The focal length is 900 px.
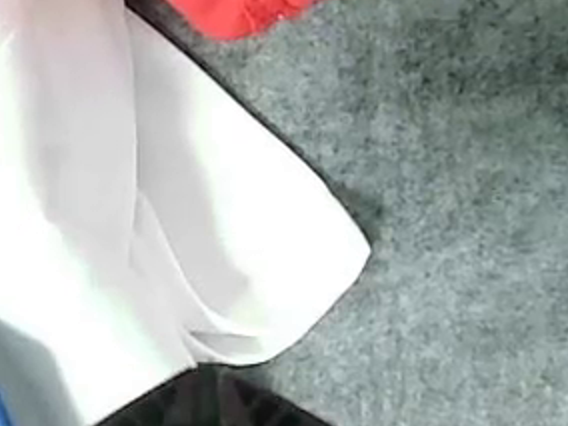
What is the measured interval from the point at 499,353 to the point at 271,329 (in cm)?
5.1

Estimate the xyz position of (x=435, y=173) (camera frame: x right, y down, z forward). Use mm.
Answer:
(33, -9, 199)

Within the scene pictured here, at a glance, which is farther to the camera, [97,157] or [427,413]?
[427,413]

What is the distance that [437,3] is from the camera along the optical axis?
0.634 ft

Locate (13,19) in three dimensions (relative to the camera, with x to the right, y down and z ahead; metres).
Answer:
(-0.048, -0.034, 0.161)

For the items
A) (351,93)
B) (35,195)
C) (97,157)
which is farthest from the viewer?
(351,93)

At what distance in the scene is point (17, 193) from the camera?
6.02 inches

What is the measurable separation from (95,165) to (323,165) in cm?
5.2

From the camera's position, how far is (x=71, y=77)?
0.563 ft

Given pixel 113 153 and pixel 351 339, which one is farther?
pixel 351 339

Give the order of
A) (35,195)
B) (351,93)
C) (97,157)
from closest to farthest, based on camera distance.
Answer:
(35,195) < (97,157) < (351,93)

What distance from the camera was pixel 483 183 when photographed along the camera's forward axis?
197 mm

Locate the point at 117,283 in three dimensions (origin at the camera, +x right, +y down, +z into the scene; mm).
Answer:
(-31, 13, 167)

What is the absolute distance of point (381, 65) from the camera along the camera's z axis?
197 millimetres

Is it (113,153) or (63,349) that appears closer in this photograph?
(63,349)

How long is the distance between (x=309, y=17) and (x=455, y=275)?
65mm

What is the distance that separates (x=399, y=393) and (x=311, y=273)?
0.116ft

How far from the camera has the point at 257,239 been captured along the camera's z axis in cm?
20.2

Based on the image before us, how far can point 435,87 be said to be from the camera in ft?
0.64

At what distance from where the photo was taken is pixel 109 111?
18.6 centimetres

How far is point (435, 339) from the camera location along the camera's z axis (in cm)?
20.4

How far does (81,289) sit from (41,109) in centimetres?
3.3

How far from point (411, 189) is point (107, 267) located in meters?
0.07
